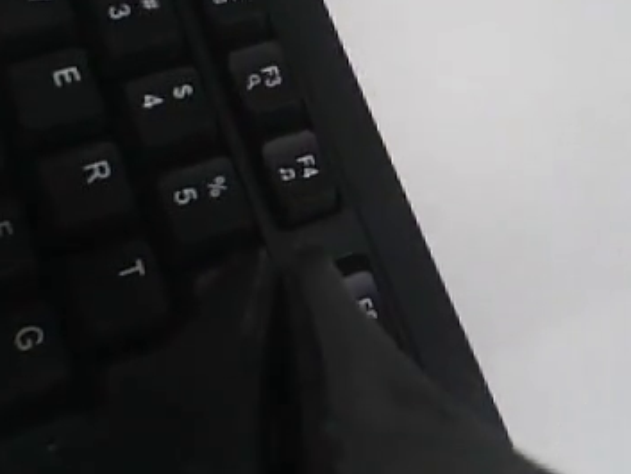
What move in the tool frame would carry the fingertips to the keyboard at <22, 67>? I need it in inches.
Move the gripper 1.8 inches to the left, 1.0 inches up and 2.1 inches forward.
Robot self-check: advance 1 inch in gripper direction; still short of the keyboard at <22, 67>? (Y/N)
Y
